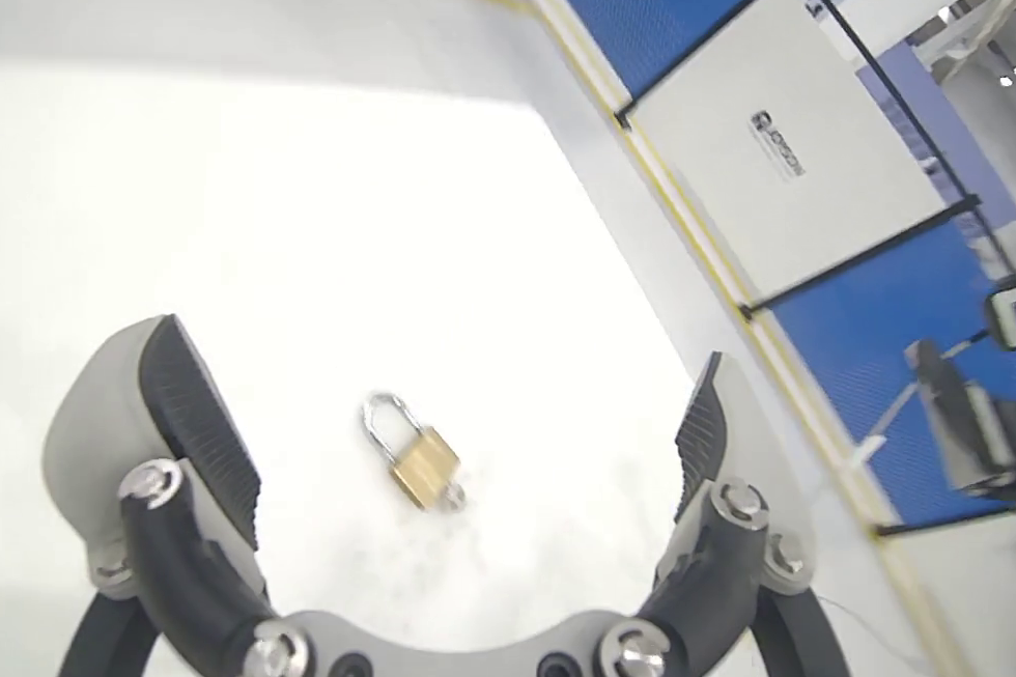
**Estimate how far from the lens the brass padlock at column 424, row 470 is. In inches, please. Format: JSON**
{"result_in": 12.9}

